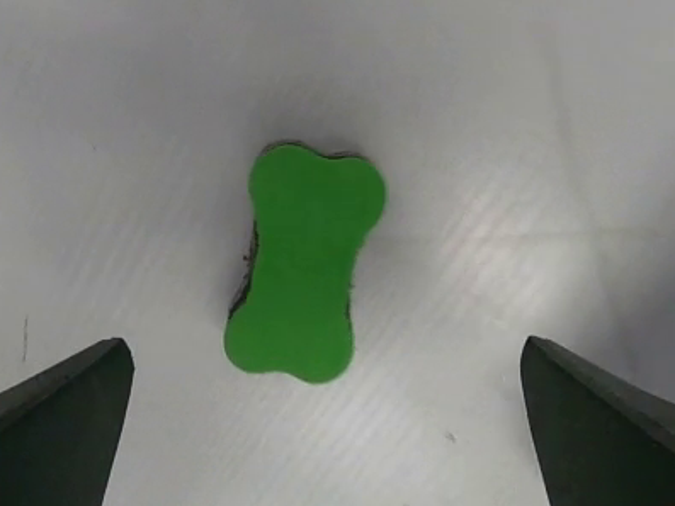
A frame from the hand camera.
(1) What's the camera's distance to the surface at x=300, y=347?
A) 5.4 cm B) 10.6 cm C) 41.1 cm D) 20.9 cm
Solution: D
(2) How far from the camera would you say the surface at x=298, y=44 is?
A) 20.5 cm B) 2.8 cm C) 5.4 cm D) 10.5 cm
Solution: A
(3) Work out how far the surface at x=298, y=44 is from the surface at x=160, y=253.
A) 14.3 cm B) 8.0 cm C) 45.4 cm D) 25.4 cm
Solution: B
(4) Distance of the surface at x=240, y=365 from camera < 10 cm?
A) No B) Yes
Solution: A
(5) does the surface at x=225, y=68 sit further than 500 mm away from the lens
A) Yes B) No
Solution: B
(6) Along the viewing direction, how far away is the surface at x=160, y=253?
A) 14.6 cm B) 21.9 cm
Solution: B
